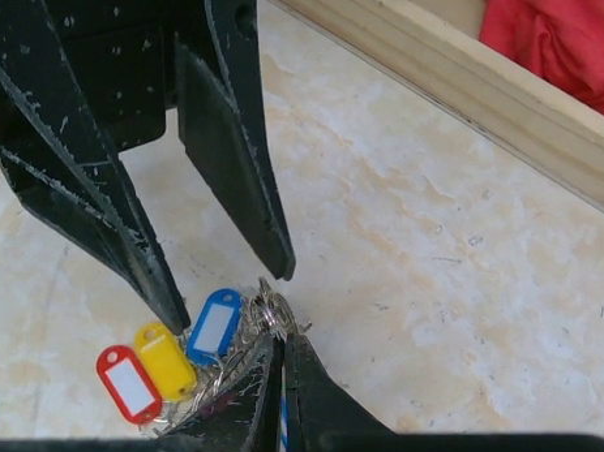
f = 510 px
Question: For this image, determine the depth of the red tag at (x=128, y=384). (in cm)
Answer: 28.0

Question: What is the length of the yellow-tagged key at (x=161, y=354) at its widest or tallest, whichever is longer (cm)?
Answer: 4.7

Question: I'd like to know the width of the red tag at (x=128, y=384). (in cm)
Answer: 2.1

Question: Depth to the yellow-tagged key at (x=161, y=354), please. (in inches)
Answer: 11.2

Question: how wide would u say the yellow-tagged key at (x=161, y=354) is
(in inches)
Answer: 0.9

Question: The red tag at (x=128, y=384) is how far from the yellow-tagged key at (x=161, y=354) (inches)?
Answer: 0.9

